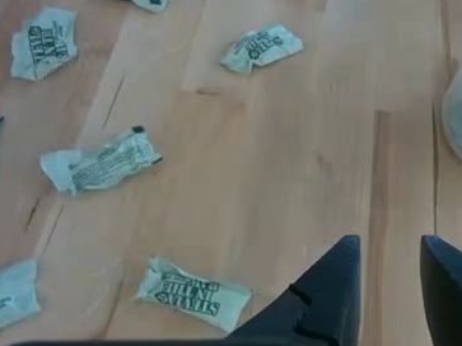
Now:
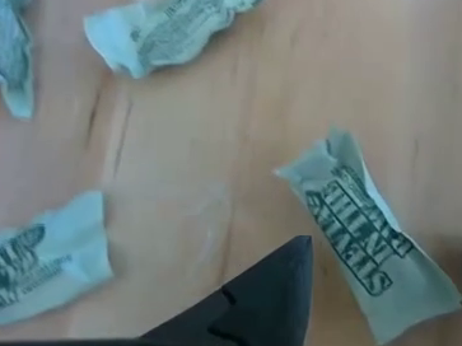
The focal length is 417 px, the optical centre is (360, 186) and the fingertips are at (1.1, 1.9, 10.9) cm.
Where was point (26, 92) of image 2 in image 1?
out of view
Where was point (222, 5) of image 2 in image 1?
[133, 160]
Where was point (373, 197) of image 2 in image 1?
[190, 277]
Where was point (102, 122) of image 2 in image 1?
[39, 216]
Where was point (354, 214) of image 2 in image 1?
[184, 288]
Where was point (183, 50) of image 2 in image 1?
[104, 180]
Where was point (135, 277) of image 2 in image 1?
[52, 312]
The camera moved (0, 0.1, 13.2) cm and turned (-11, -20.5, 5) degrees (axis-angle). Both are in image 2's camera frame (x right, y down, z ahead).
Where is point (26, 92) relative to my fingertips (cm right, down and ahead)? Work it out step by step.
Same point in image 1: out of view, so can't triangulate
Depth ≈ 13.5 cm
Right of the camera ≈ -11.0 cm
Down from the camera ≈ -3.1 cm
Offset = (right, down, depth) - fingertips = (-11.0, -3.1, 13.5) - (1.1, 1.9, 10.9) = (-12.1, -5.0, 2.6) cm
Between the fingers? no
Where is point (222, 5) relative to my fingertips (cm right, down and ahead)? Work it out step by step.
Same point in image 1: (133, 160)
Lens distortion: small
Without the rotation = (133, 160) rotated by (11, 20.5, -5) degrees = (293, 97)
Shift in y = 97 - 5 = 92 px
Pixels from centre = 97 - 186 = -89 px
Depth = (focal length × move down - pixels from centre × move ahead) / shift = (417 × 0.1 - (-89) × 13.2) / 92 = (41.7 - (-1174.8)) / 92 = 1216.5 / 92 = 13.2 cm
Right of the camera = (x - centre x) × depth / focal length = (222 - 360) × 13.2 / 417 = -4.4 cm
Down from the camera = (y - centre y) × depth / focal length = (5 - 186) × 13.2 / 417 = -5.7 cm
Offset = (right, down, depth) - fingertips = (-4.4, -5.7, 13.2) - (1.1, 1.9, 10.9) = (-5.5, -7.6, 2.3) cm
Between the fingers? no
